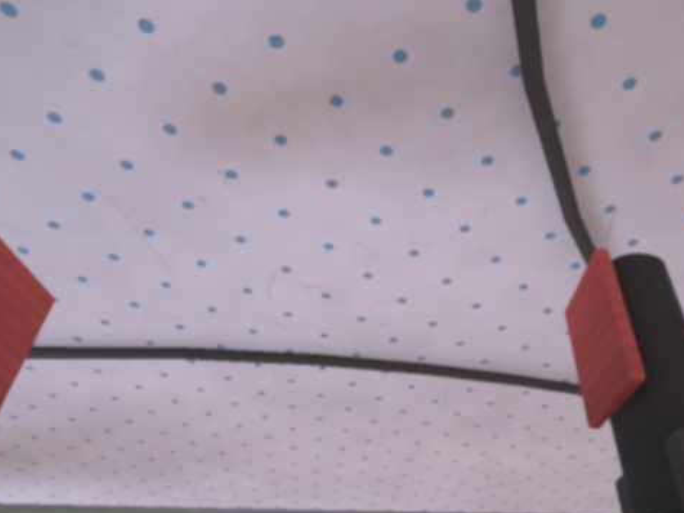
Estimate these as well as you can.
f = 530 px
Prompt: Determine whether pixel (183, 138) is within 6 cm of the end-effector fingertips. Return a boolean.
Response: true

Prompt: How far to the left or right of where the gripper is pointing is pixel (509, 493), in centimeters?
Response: right: 8.5 cm

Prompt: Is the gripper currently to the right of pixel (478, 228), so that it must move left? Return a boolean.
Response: false

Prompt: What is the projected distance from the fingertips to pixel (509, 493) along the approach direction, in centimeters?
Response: 2.4 cm

